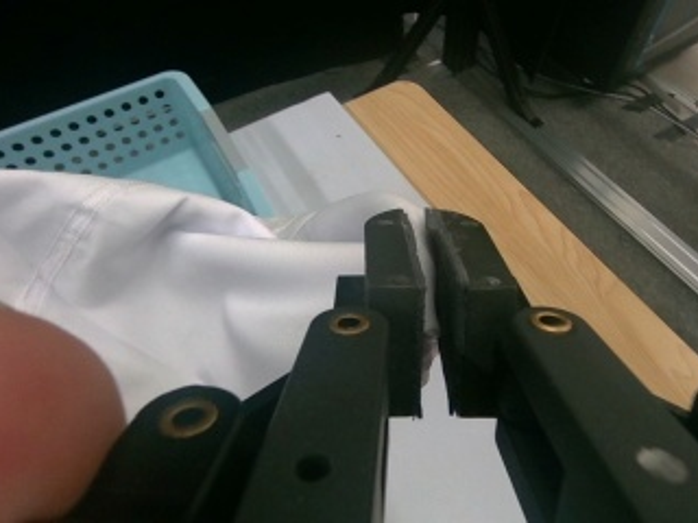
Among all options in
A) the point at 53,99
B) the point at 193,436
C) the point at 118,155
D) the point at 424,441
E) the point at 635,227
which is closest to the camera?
the point at 193,436

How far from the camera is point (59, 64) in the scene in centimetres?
105.2

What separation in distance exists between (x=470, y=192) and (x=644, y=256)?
963 mm

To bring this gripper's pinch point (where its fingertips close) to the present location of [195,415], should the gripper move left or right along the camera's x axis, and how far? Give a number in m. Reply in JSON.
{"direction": "left", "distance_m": 0.038}

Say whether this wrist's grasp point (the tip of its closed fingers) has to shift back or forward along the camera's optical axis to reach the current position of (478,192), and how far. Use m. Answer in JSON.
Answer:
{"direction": "forward", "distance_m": 0.353}

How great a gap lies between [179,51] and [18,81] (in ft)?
1.106

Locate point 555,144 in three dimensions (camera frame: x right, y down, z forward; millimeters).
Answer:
(626, -354, 1392)

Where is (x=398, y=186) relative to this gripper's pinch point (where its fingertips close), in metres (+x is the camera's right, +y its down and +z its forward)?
(0.030, -0.078, 0.337)

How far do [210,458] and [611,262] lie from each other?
1.315 meters

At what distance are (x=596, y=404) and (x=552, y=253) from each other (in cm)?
39.8

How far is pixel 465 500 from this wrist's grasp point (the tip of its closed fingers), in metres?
0.246

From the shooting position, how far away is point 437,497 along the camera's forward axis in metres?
0.302

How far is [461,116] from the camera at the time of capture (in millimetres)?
1485

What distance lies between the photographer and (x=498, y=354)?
79 millimetres

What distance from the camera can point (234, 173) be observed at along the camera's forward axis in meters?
0.363

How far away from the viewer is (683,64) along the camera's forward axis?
155.6cm

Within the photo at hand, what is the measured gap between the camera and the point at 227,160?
0.368 m

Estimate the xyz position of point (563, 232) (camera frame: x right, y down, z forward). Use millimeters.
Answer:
(202, -28, 432)

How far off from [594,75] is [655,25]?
20.5 centimetres

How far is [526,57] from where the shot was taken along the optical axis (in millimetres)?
1361

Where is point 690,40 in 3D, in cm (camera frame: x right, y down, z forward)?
(110.5, -71.8, 144.2)

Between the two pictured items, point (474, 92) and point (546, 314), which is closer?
point (546, 314)

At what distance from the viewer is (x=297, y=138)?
49.2 cm

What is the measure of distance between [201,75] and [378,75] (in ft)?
1.884

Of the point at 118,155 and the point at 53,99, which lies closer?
the point at 118,155

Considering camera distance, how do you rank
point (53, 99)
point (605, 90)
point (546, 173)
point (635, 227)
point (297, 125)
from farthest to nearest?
point (605, 90) → point (546, 173) → point (635, 227) → point (53, 99) → point (297, 125)
